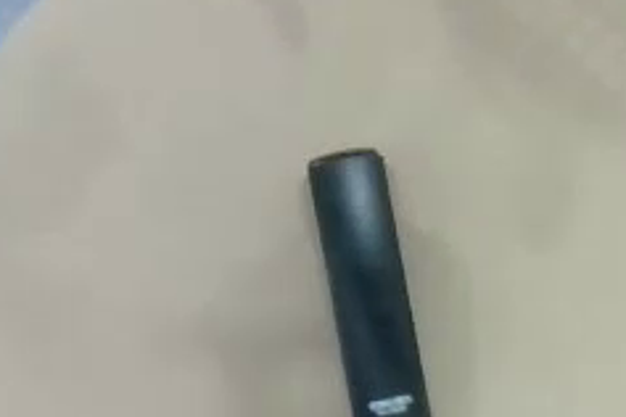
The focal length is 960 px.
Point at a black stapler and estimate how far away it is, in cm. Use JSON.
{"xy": [371, 299], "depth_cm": 35.8}
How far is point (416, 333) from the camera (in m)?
0.37
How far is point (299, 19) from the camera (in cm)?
41.7
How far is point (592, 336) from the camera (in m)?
0.40
